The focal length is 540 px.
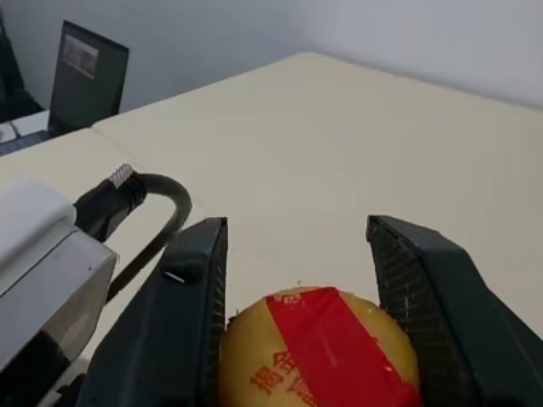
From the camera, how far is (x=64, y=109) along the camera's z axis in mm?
896

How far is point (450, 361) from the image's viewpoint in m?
0.066

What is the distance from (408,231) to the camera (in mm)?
92

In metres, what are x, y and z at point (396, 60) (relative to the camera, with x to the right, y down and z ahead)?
(0.170, -0.194, 0.729)

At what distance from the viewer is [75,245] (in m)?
0.107

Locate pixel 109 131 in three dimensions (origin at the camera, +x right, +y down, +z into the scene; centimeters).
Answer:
(-20.0, -8.9, 65.7)

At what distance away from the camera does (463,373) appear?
0.207 ft

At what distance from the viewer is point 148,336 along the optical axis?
0.212ft

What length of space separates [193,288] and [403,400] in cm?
3.0

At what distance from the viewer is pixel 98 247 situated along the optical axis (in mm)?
110

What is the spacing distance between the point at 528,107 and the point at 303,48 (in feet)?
1.153

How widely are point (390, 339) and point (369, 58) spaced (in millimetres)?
730

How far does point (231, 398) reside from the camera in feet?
0.234

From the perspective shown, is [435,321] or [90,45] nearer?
[435,321]

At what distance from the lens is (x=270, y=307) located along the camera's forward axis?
82 millimetres

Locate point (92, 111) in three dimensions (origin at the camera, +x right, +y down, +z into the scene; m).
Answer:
(-0.288, -0.149, 0.848)

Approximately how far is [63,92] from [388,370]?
0.929 m

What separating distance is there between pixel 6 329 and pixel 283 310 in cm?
5.0
